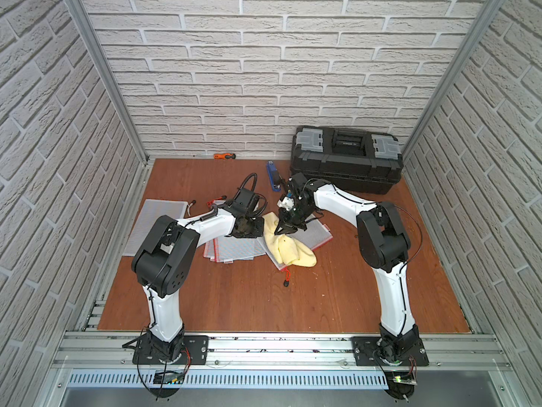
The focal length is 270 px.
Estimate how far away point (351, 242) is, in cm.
97.5
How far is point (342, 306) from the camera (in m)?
0.84
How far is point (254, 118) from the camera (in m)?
1.11
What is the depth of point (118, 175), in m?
1.06
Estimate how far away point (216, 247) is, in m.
0.95
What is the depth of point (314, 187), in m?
0.77
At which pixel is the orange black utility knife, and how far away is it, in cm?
(217, 155), 124.3 cm
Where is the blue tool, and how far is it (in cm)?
(276, 178), 108.1 cm
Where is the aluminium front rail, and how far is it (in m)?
(245, 353), 0.766 m
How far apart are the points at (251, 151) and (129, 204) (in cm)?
56.7
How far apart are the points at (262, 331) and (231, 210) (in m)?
0.37
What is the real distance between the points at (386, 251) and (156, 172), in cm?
96.7
